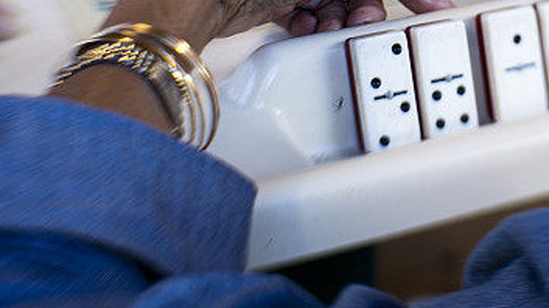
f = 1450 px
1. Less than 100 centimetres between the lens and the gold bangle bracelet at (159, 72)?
yes
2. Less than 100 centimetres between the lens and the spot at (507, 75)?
yes
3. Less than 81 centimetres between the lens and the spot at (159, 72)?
yes
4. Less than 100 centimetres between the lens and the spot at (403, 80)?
yes
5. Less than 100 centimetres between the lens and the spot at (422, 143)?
yes
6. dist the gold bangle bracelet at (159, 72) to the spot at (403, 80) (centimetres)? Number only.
11.5
